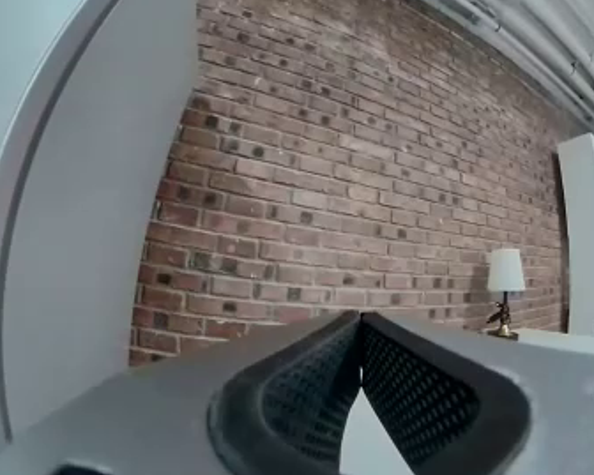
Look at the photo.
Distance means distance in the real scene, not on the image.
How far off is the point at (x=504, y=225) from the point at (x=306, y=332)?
1.379 m
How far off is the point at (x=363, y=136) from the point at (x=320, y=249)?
0.430 m
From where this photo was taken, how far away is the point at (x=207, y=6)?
0.742 m
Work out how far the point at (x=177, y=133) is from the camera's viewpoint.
0.732 m
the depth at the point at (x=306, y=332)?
0.099 m
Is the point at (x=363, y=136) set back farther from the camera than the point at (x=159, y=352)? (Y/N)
Y
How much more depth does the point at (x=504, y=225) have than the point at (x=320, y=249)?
0.226 m
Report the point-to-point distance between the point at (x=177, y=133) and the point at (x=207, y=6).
0.514 m
